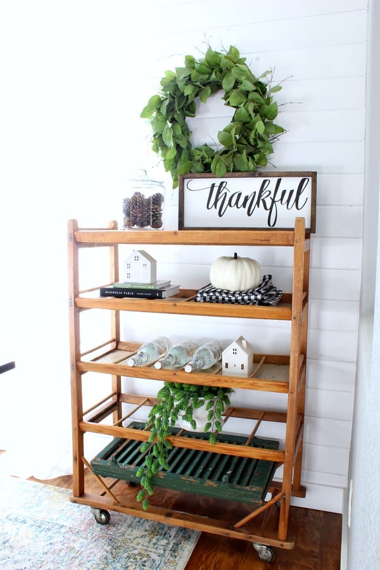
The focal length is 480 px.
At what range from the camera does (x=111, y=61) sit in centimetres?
224

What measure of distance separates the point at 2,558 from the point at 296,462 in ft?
4.10

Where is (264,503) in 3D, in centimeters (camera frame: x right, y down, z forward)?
(28, 83, 182)

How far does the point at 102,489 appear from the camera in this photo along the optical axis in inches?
89.0

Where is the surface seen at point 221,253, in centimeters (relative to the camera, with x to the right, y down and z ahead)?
(15, -14, 219)

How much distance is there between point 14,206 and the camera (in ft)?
7.83

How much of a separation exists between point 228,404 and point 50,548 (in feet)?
2.92

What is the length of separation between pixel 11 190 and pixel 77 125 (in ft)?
1.52

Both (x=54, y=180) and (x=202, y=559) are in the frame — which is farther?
(x=54, y=180)

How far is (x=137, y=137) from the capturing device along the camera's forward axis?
227 centimetres

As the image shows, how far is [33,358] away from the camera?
7.91ft

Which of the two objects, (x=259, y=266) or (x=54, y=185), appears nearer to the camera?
(x=259, y=266)

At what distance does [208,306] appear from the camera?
177cm

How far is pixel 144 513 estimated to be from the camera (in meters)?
1.91

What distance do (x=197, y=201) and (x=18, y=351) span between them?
1219mm

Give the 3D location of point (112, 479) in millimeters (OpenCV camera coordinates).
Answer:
(-379, 951, 2336)

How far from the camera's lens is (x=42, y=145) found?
2.36m

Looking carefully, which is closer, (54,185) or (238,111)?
(238,111)

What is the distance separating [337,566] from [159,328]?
1222mm

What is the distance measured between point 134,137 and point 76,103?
1.11 feet

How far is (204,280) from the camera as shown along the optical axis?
7.34 ft
